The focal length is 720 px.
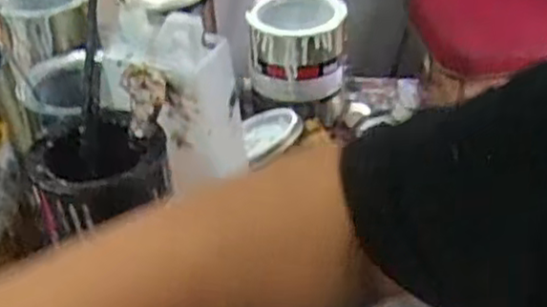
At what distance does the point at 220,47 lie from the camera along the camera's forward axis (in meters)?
0.591

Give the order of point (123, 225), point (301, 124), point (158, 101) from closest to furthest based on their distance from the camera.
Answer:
point (123, 225)
point (158, 101)
point (301, 124)

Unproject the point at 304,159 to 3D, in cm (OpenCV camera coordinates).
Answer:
(1.5, 0.3, 36.2)

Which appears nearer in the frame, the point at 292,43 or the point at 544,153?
the point at 544,153

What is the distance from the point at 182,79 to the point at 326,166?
0.244m

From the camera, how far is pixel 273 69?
0.781 meters

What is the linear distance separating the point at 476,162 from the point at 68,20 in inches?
22.43

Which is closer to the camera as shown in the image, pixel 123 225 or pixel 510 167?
pixel 123 225

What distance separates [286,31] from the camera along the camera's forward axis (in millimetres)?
759

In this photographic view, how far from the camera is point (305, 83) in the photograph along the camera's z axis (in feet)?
2.596

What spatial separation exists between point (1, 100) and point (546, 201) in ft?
1.646

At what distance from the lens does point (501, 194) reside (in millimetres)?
399

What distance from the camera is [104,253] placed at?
304mm

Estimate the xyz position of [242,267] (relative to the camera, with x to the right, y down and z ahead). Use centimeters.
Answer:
(-1.4, 5.2, 33.0)

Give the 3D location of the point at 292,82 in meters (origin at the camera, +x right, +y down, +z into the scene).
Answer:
(0.021, -0.077, 0.783)

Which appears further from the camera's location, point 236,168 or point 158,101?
point 236,168

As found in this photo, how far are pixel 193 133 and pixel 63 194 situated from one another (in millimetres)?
118

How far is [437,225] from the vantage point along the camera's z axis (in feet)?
1.366

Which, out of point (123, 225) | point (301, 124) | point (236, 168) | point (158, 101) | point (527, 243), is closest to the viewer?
point (123, 225)

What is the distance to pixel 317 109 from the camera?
84.9cm

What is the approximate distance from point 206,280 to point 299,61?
51.6 centimetres

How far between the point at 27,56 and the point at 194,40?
1.071ft

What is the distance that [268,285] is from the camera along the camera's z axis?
1.092 feet
